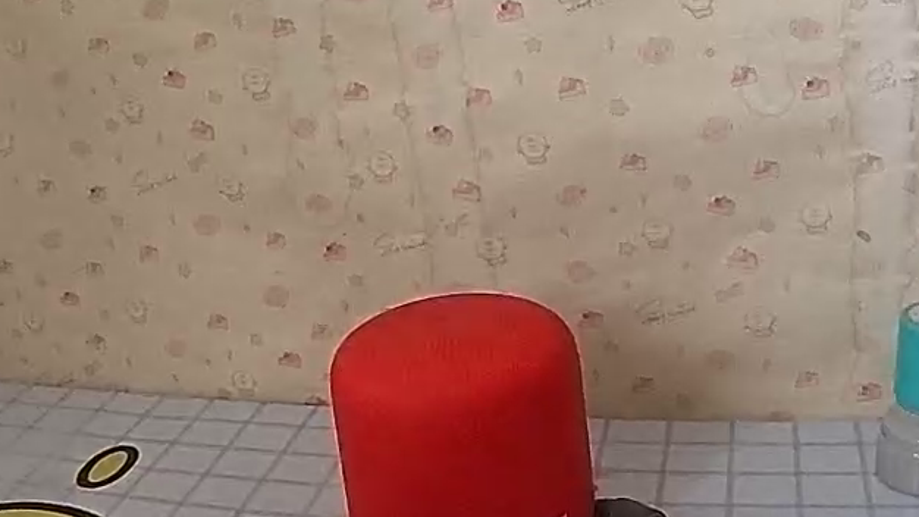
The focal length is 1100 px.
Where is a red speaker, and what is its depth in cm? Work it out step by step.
Position in the image: (460, 464)
Opposite edges: (339, 465), (589, 437)
Size in pixels = √((589 - 339)² + (465 - 437)²) = 252 px
True size ≈ 7.4 cm
Distance = focal length · true size / size in pixels = 1100 · 7.4 / 252 = 32.3 cm
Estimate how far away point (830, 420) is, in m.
0.399
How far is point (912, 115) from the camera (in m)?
0.341
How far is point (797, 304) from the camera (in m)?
0.386
